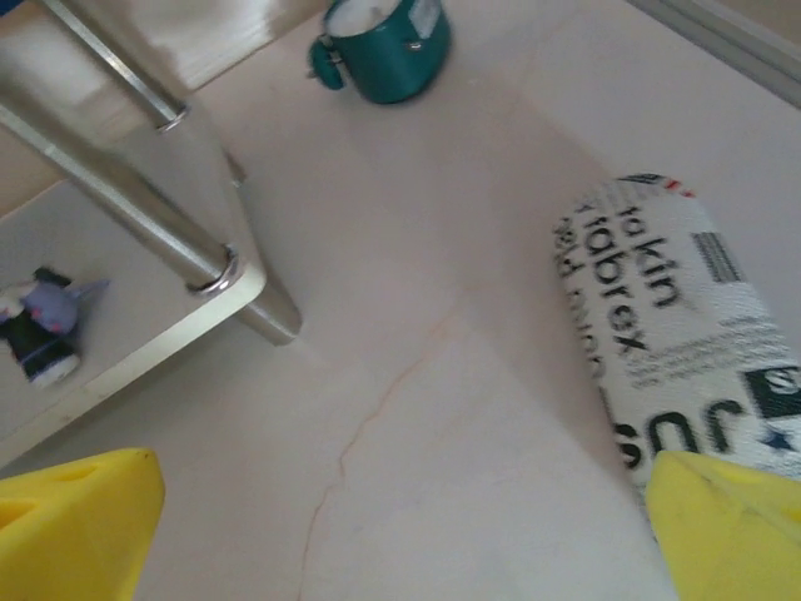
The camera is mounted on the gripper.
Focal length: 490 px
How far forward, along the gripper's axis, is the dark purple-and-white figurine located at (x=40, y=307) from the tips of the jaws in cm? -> 13.7 cm
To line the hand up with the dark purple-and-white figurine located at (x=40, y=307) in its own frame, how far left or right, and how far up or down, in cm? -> Left by 17.4 cm, down by 3.6 cm
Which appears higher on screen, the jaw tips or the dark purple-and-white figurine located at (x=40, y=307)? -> The dark purple-and-white figurine located at (x=40, y=307)
